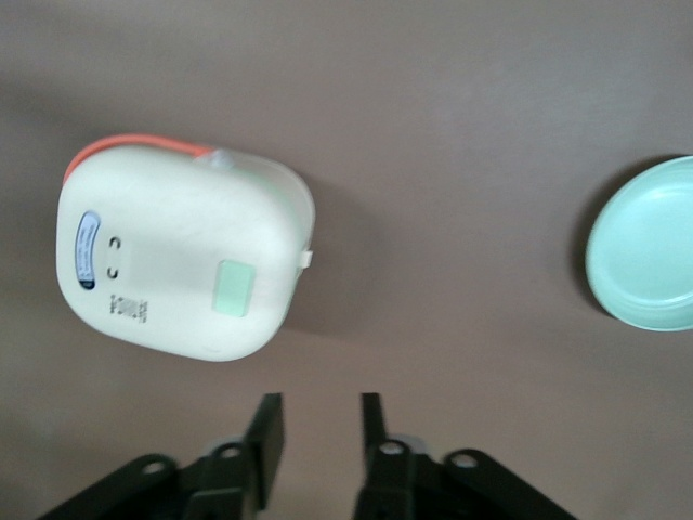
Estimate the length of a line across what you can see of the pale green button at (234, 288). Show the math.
Physical span ≈ 2.6 cm
Edges: (217, 285), (251, 292)
Span in pixels = √((251 − 217)² + (292 − 285)²) = 35 px
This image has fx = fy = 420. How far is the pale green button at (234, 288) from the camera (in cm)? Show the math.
Depth = focal length × physical span ÷ span in pixels = 420 × 2.6 ÷ 35 = 31.2 cm
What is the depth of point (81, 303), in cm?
33.5
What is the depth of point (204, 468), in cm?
10.1
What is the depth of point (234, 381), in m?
0.563
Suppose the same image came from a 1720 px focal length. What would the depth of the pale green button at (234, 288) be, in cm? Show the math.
Depth = focal length × physical span ÷ span in pixels = 1720 × 2.6 ÷ 35 = 127.8 cm
